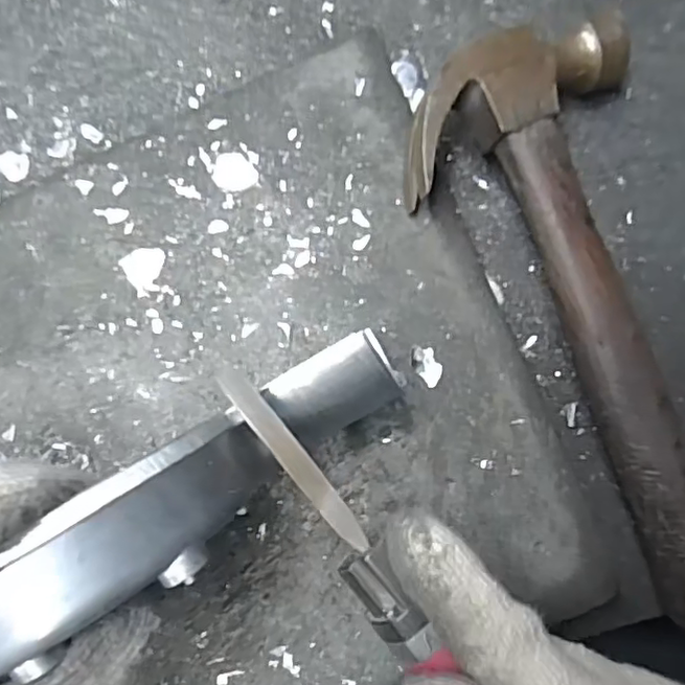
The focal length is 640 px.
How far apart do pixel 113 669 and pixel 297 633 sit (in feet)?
0.459

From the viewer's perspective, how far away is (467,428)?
300 millimetres

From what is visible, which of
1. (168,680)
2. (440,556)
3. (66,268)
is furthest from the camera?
(66,268)

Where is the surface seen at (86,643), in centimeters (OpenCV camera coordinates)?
(-6.9, 8.1, 16.2)

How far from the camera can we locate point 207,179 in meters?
0.323

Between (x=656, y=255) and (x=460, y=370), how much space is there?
12.4cm

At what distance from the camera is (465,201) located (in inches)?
13.57

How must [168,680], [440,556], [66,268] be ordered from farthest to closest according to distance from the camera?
1. [66,268]
2. [168,680]
3. [440,556]

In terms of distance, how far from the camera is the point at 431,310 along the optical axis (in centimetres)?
30.6

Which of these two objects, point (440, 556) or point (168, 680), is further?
point (168, 680)

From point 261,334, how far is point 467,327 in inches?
3.88

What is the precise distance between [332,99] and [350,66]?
0.018 metres

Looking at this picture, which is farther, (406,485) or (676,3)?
(676,3)

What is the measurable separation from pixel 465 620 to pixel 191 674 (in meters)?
0.172

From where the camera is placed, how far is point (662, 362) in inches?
12.94

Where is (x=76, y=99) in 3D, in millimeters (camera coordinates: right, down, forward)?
(-143, -127, 366)

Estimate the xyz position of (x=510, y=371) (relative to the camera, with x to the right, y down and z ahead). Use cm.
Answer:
(8.0, 1.6, 30.2)

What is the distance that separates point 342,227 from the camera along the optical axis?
31.5 cm

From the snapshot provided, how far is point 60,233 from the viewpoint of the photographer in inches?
12.78

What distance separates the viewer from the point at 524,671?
0.571ft

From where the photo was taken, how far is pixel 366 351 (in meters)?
0.235

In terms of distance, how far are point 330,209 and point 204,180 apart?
0.207 ft
